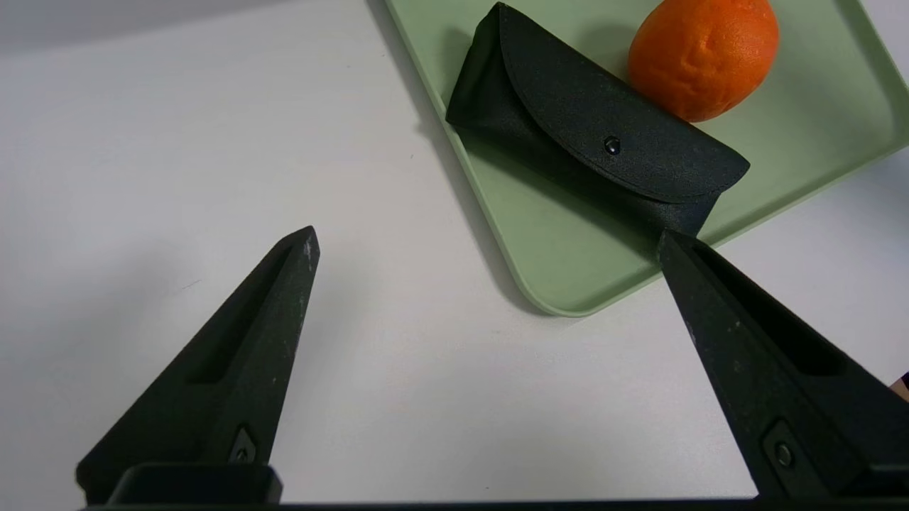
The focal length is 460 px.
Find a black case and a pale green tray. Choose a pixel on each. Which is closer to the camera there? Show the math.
Black case: at (541, 101), depth ≈ 23.0 cm
Pale green tray: at (819, 123), depth ≈ 34.1 cm
Compare the depths: 23.0 < 34.1
Closer to the camera: black case
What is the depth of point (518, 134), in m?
0.234
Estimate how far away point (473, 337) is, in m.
0.239
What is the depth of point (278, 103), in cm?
23.8
